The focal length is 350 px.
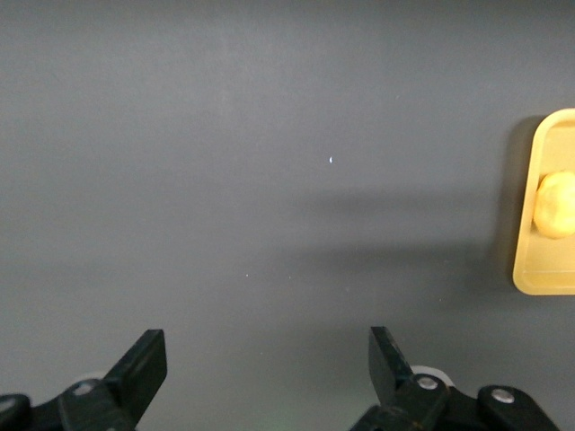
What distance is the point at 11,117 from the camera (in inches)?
19.37

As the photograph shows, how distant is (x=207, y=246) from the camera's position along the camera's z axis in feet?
1.749

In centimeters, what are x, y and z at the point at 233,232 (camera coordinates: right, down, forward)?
(-8.6, 1.9, 52.6)

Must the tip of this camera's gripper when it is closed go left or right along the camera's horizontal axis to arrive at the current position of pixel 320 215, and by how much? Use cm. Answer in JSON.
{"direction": "right", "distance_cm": 5.4}

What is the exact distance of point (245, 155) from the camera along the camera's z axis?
496mm

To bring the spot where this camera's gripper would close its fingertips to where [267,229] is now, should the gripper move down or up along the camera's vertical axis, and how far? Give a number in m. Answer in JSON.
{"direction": "up", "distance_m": 0.047}

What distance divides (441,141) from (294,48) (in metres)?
0.237

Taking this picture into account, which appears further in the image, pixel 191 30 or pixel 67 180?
pixel 67 180

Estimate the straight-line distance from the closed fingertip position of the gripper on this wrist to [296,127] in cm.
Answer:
37.2

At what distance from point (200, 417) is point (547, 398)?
0.595m

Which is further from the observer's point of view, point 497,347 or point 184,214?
point 497,347

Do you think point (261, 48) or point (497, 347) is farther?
point (497, 347)

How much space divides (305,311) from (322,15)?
424mm

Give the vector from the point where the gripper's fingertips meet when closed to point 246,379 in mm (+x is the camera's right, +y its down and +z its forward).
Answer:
(-64, 212, 429)

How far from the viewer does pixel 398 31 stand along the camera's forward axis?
448 millimetres

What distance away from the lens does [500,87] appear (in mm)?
460

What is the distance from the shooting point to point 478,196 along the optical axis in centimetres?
49.9

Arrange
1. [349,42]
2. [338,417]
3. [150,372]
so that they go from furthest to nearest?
[338,417] > [349,42] > [150,372]

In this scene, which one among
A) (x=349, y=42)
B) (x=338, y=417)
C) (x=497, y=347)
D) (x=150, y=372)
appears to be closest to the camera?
(x=150, y=372)

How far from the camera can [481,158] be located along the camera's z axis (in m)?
0.485

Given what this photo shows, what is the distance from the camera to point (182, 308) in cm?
56.2

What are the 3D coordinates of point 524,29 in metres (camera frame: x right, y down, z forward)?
(0.299, -0.243, 0.442)

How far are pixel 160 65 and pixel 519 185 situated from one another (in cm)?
52.9

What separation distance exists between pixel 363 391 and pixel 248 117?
484mm

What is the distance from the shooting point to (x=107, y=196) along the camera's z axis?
0.518 metres

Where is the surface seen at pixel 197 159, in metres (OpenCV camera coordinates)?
(-0.134, -0.086, 0.499)

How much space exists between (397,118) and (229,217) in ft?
0.909
